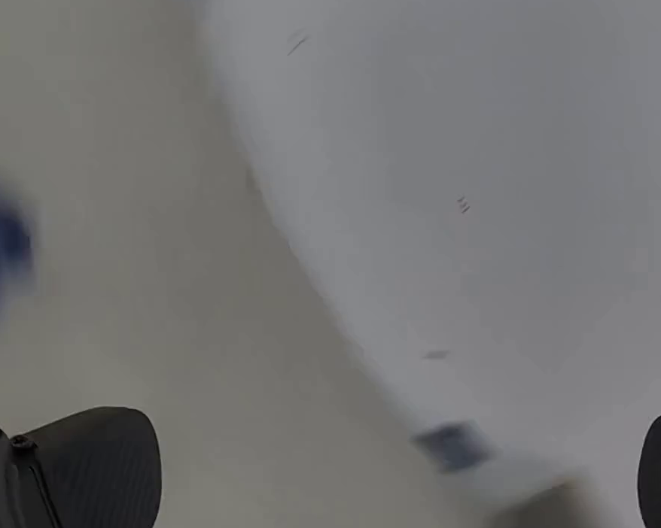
**I'd like the distance from the camera to the point at column 388, row 19. Give it in cm.**
106.9 cm

**Is the point at column 570, row 22 nearer than 200 cm to the camera or not?**
Yes

**whether the point at column 351, row 476 is farther from the viewer than the point at column 644, row 361**
No

**Give an estimate of the distance between the point at column 583, row 74 and the point at column 445, row 480. Give it in cm.**
121.8 cm

**Depth to the point at column 632, row 421, please. Give it in cm.**
113.6 cm

**I want to know how far the point at column 445, row 480 is from the camera. Give it in cm.**
105.0 cm

**Depth of the point at column 583, row 74 from the viewer (cm)?**
99.2 cm

**what's the real distance the point at column 632, row 421 to the point at column 570, row 22
Give it in cm.**
131.0 cm

